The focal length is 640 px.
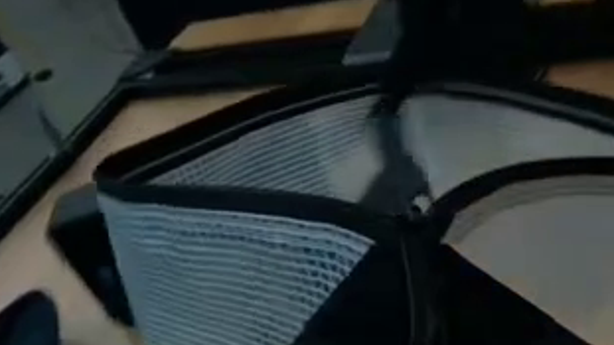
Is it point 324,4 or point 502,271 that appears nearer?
point 502,271

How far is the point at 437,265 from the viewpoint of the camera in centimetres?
9.4

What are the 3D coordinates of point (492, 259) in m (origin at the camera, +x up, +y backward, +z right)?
(-0.054, -0.391, 0.115)

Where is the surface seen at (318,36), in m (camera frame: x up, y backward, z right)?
(0.151, -0.705, 0.014)

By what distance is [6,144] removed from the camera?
10.411ft

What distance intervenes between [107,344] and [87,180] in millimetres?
238

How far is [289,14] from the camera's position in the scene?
31.70 inches

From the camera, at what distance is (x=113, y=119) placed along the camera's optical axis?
2.421 feet

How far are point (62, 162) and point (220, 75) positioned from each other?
0.189 metres

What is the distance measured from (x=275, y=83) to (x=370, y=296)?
0.598 metres

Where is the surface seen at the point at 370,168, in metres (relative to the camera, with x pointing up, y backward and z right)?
(0.001, -0.187, 0.019)

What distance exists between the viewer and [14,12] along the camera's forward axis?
418.1 cm

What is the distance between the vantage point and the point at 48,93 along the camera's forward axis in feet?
10.905

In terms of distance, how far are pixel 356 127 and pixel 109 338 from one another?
13.59 inches

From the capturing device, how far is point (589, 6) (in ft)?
1.806

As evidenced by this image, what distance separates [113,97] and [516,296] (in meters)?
0.728

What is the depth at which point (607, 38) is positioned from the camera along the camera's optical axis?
1.682ft

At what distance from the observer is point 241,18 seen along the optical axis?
33.35 inches

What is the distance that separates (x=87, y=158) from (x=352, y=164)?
1.828ft
